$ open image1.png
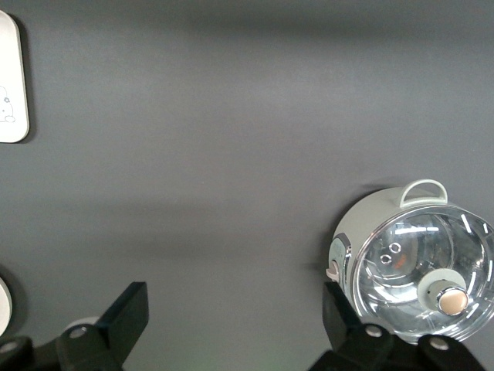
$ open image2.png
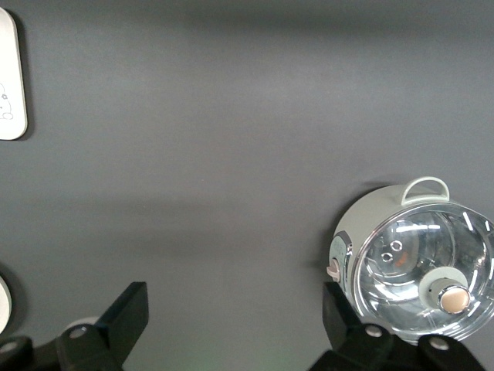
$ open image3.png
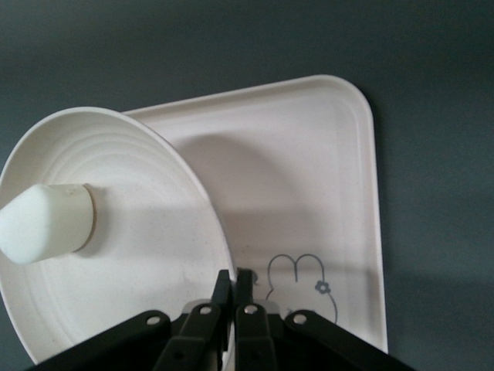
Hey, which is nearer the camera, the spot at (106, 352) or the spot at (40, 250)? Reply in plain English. The spot at (106, 352) sits closer.
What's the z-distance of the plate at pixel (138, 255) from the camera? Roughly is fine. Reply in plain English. 19 cm, roughly.
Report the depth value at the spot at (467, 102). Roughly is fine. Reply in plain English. The spot at (467, 102) sits about 18 cm away.
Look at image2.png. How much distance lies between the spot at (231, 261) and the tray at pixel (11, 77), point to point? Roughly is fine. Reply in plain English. About 51 cm apart.
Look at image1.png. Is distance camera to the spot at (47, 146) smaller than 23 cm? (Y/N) N
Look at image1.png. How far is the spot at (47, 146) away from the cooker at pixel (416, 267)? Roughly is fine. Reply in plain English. ~68 cm
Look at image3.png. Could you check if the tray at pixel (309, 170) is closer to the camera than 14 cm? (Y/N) N
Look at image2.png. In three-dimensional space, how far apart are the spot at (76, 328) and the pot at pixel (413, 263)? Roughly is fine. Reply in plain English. roughly 50 cm
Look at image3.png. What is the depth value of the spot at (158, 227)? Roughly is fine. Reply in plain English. Approximately 18 cm.
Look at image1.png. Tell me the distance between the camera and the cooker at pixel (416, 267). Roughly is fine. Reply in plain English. Roughly 49 cm from the viewpoint.
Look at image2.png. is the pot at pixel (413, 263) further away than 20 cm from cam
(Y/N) Y
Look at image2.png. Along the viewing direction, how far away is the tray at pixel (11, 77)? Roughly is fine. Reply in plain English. Roughly 52 cm.
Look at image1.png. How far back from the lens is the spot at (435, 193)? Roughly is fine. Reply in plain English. Close to 56 cm.
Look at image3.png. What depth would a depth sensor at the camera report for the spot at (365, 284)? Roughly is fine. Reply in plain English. I'd estimate 20 cm.
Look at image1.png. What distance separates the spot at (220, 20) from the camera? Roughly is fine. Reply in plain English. 51 cm.
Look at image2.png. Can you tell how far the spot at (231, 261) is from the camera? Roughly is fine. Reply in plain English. Somewhere near 59 cm.
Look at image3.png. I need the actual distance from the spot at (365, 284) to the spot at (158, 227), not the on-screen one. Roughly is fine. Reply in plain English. About 14 cm.
